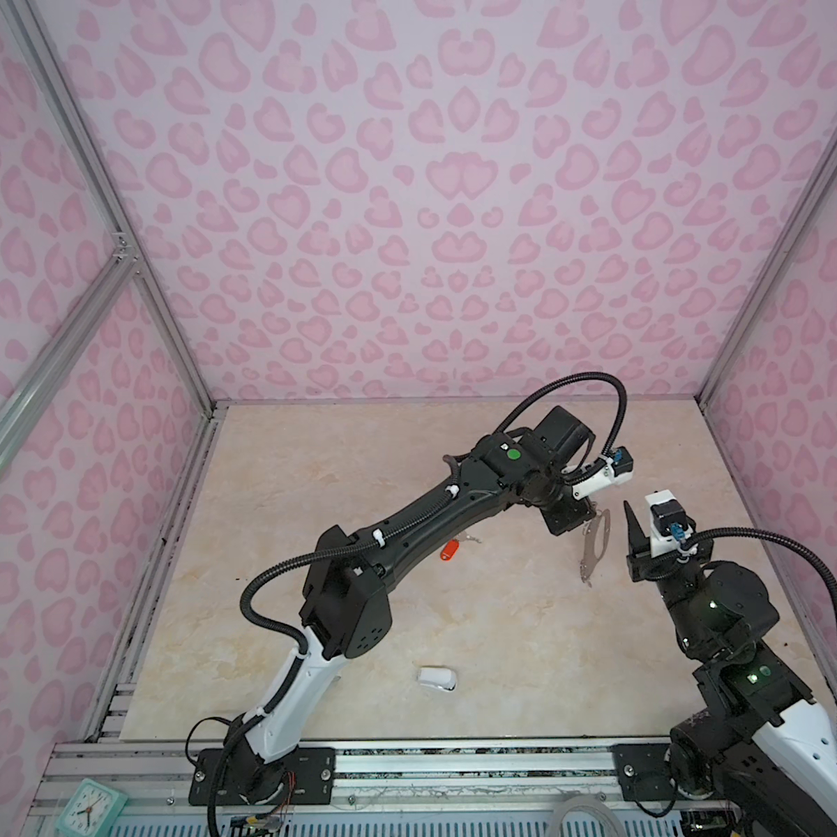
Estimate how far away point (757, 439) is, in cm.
109.3
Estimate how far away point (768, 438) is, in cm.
105.9
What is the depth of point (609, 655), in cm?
86.1
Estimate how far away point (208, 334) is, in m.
1.114
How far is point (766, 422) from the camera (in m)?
1.065
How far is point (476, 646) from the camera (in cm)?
87.1
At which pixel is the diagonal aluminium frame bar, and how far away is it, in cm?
(104, 288), 85.5 cm
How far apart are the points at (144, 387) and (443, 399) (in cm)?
62.8
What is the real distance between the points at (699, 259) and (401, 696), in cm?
94.5
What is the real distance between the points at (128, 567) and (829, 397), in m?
1.297
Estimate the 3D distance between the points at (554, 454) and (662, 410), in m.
0.692
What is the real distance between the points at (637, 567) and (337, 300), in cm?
74.9
